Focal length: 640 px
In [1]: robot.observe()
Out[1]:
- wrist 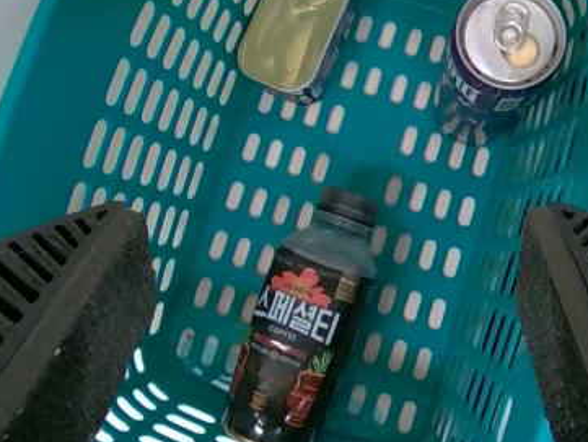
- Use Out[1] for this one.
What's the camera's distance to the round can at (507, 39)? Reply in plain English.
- Around 29.7 cm.
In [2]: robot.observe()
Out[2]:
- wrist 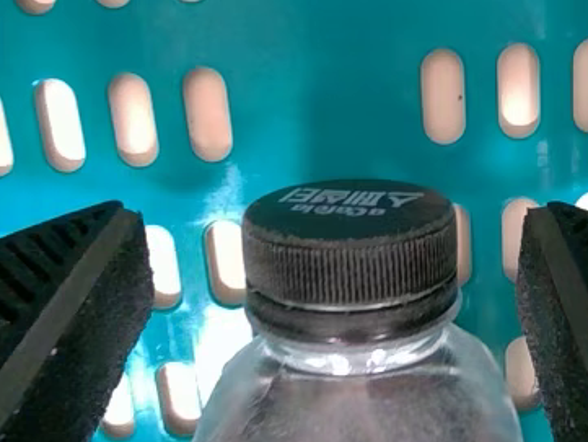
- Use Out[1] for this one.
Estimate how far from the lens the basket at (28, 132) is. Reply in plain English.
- Looks like 29.4 cm.
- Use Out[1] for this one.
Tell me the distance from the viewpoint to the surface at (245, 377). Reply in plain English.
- Estimated at 39.8 cm.
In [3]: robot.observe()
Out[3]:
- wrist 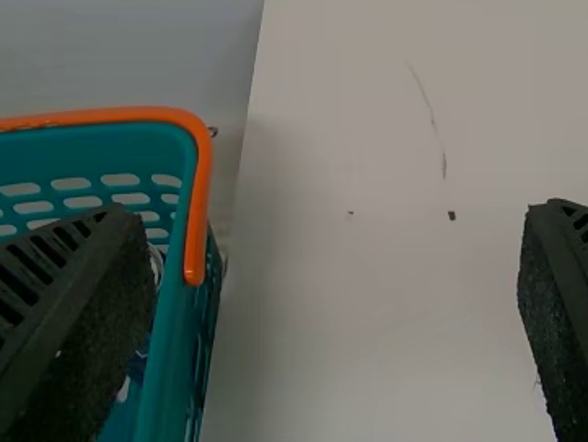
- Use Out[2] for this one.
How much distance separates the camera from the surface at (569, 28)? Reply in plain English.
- The surface at (569, 28) sits about 13.8 cm away.
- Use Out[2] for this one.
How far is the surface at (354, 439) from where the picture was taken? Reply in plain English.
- 10.8 cm, roughly.
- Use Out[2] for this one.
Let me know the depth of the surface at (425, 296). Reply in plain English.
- Roughly 10.7 cm from the viewpoint.
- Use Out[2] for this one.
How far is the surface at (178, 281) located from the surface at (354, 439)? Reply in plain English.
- Straight line: 7.5 cm.
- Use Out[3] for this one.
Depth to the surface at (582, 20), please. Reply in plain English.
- I'd estimate 41.6 cm.
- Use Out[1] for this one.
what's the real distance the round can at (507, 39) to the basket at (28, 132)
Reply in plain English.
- It's about 22.6 cm.
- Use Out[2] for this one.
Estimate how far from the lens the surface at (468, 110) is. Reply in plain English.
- Its depth is about 14.7 cm.
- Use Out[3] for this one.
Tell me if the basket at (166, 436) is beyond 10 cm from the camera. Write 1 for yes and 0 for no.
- 1
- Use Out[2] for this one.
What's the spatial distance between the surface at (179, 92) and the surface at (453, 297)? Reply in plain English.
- Looks like 8.1 cm.
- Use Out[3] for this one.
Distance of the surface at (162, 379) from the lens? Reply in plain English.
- The surface at (162, 379) sits about 26.4 cm away.
